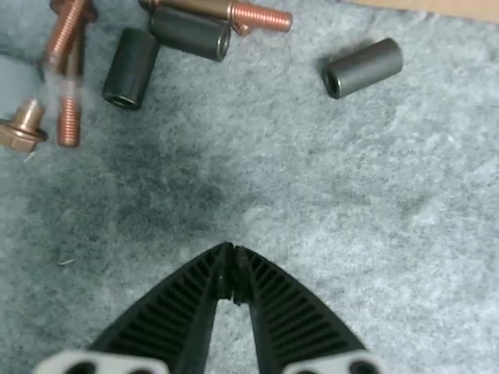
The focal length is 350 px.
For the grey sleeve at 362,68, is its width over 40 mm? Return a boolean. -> False
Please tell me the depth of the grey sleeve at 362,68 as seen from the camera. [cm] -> 16.2 cm.
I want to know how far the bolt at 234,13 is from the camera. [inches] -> 6.5 in.
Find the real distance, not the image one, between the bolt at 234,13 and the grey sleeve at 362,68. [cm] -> 6.5 cm.
